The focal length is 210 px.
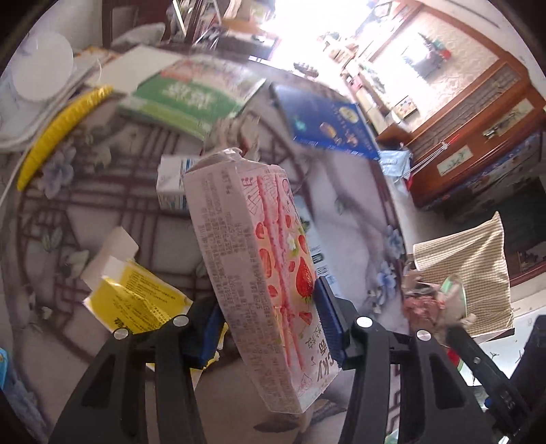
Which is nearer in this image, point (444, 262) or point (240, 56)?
point (240, 56)

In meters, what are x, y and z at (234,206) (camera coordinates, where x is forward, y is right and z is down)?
(0.075, -0.014, -0.009)

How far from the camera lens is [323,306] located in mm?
96

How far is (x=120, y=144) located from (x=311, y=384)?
32.6 cm

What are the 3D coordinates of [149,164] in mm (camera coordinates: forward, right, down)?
(219, -153, -82)

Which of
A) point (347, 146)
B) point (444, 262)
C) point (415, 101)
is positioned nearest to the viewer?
point (347, 146)

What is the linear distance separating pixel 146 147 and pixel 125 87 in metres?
0.163

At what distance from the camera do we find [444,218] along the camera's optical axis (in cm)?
238.3

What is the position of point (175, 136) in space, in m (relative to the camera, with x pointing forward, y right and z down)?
(0.247, -0.136, -0.130)

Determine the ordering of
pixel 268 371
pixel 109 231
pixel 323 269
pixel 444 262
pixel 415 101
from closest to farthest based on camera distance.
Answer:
pixel 268 371
pixel 109 231
pixel 323 269
pixel 444 262
pixel 415 101

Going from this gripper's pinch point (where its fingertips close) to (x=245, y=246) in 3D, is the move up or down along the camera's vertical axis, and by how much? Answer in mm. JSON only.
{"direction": "up", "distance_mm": 29}

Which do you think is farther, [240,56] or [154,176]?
[240,56]

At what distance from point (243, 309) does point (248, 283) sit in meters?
0.013

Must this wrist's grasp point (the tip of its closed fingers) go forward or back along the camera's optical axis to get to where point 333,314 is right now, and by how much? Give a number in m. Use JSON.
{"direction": "back", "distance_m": 0.048}

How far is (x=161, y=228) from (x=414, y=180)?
2585mm

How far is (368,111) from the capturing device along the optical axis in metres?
2.253

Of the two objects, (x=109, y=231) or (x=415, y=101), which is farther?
(x=415, y=101)

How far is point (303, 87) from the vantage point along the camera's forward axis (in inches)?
17.65

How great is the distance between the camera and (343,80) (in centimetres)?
272.4

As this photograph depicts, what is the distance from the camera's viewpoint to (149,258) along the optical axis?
0.610 feet

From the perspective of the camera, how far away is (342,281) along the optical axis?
0.271 m

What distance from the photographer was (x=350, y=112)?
18.36 inches

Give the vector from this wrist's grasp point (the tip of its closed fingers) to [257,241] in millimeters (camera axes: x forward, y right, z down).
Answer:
(-52, -6, -30)

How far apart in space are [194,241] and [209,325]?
5.91 inches

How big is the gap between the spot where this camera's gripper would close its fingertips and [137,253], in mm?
148

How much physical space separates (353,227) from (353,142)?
21.3 centimetres

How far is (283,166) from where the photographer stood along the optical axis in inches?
11.92
